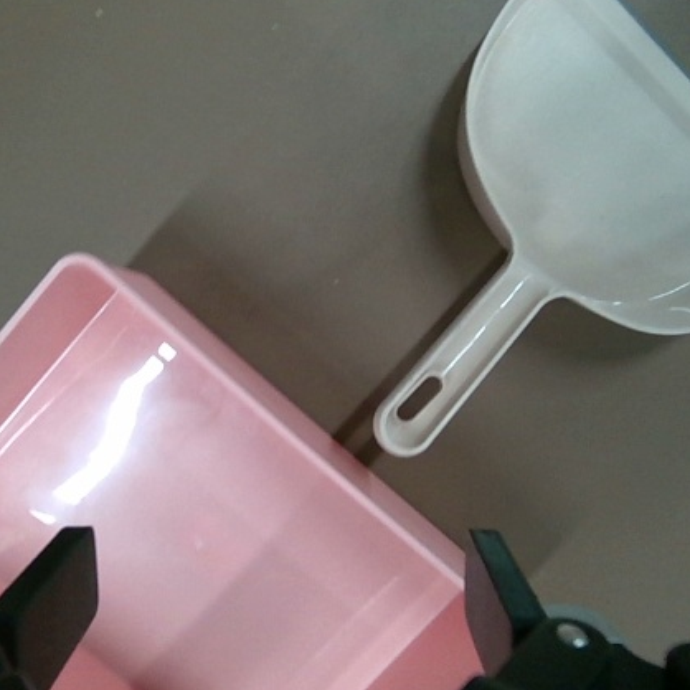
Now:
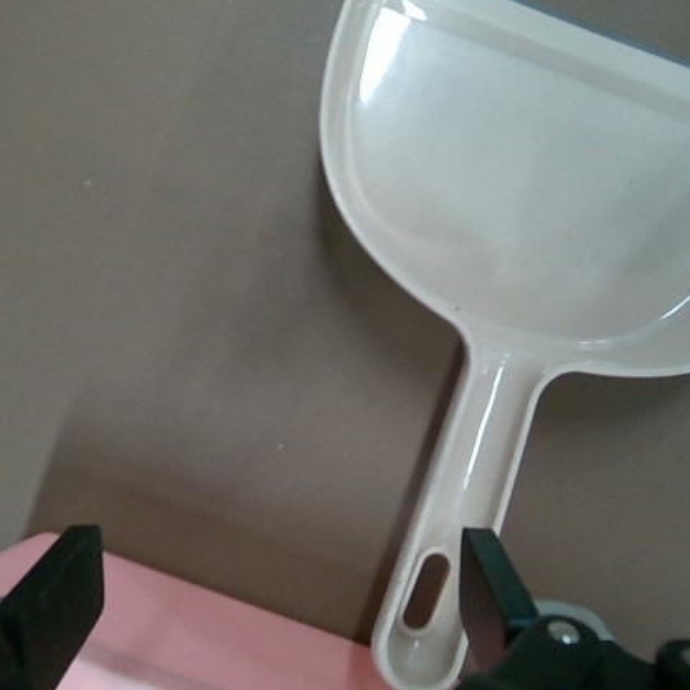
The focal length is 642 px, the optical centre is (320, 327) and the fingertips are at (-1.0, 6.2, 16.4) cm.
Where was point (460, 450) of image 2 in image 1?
[473, 324]
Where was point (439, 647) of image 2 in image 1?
[414, 435]
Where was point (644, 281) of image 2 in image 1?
[639, 270]
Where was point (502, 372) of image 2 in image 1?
[522, 284]
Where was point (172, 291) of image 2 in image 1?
[302, 138]
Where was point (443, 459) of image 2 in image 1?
[460, 326]
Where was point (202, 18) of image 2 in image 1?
out of view
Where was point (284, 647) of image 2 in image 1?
[292, 412]
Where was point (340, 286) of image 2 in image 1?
[427, 183]
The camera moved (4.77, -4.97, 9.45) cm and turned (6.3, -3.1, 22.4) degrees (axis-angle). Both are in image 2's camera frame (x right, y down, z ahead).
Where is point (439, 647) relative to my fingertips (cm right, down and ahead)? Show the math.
Same point in image 1: (414, 435)
Lens distortion: small
With the camera's turn undone = (414, 435) rotated by (-6.3, 3.1, -22.4) degrees = (501, 456)
Disparity in y = 456 - 647 = -191 px
Pixels from centre = 456 - 327 = 129 px
Depth = (focal length * move down - pixels from centre * move ahead) / disparity = (642 * (-4.97) - 129 * 9.45) / (-191) = (-3190.74 - 1219.05) / (-191) = -4409.79 / (-191) = 23.1 cm
Right of the camera = (x - centre x) * depth / focal length = (439 - 320) * 23.1 / 642 = 4.3 cm
Down from the camera = (y - centre y) * depth / focal length = (647 - 327) * 23.1 / 642 = 11.5 cm
From the fingertips = (right, down, depth) - fingertips = (4.3, 11.5, 23.1) - (-1.0, 6.2, 16.4) = (5.3, 5.3, 6.7) cm
Between the fingers? no
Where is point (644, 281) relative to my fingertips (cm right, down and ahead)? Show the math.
Same point in image 1: (639, 270)
Lens distortion: small
With the camera's turn undone = (639, 270) rotated by (-6.3, 3.1, -22.4) degrees = (644, 213)
Disparity in y = 213 - 281 = -68 px
Pixels from centre = 213 - 327 = -114 px
Depth = (focal length * move down - pixels from centre * move ahead) / disparity = (642 * (-4.97) - (-114) * 9.45) / (-68) = (-3190.74 - (-1077.3)) / (-68) = -2113.44 / (-68) = 31.1 cm
Right of the camera: about 15.9 cm
Down from the camera: about -2.2 cm
From the fingertips = (right, down, depth) - fingertips = (15.9, -2.2, 31.1) - (-1.0, 6.2, 16.4) = (16.9, -8.4, 14.7) cm
Between the fingers? no
